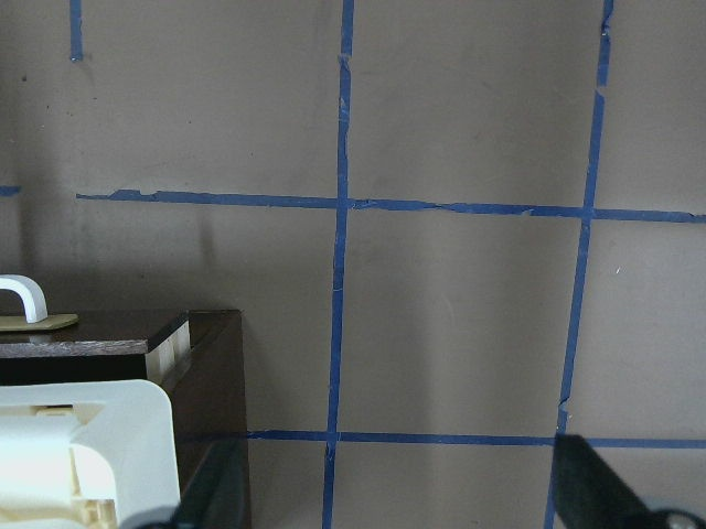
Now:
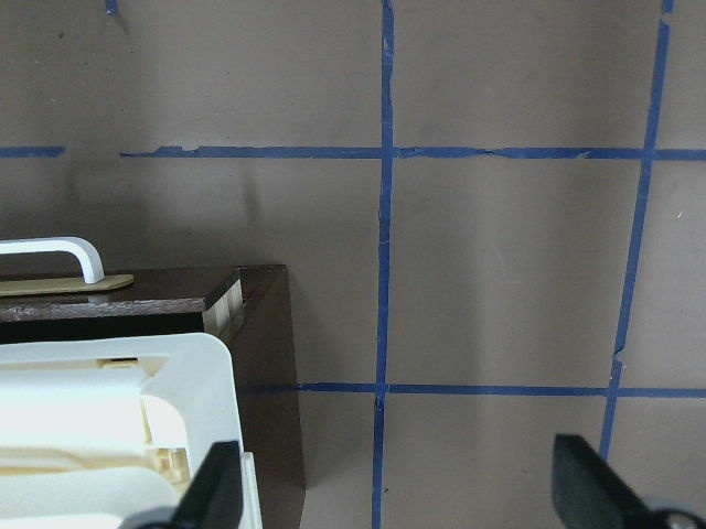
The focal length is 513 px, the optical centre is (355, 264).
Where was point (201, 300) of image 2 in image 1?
[144, 342]
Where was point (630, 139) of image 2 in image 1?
[571, 198]
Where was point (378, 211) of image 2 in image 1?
[333, 259]
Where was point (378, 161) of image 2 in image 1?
[334, 211]
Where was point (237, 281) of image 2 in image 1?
[185, 323]
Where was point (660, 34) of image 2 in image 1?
[596, 104]
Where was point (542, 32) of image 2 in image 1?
[488, 98]
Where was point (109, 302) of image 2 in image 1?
[50, 342]
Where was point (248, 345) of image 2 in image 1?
[192, 392]
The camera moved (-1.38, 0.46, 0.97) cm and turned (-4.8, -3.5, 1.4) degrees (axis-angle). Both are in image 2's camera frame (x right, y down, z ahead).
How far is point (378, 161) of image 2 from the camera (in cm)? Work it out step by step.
Match in image 1: (334, 211)
Lens distortion: small
Without the rotation = (334, 211) rotated by (4.8, 3.5, -1.4) degrees = (363, 167)
Shift in x = 363 − 378 = -15 px
Pixels from centre = 363 − 355 = 8 px
Depth = (focal length × move right − pixels from centre × move ahead) / shift = (513 × (-1.38) − 8 × 0.97) / (-15) = (-707.94 − 7.76) / (-15) = -715.7 / (-15) = 47.7 cm
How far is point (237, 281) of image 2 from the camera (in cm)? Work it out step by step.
Match in image 1: (185, 323)
Lens distortion: small
Without the rotation = (185, 323) rotated by (4.8, 3.5, -1.4) degrees = (221, 283)
Shift in x = 221 − 237 = -16 px
Pixels from centre = 221 − 355 = -134 px
Depth = (focal length × move right − pixels from centre × move ahead) / shift = (513 × (-1.38) − (-134) × 0.97) / (-16) = (-707.94 − (-129.98)) / (-16) = -577.96 / (-16) = 36.1 cm
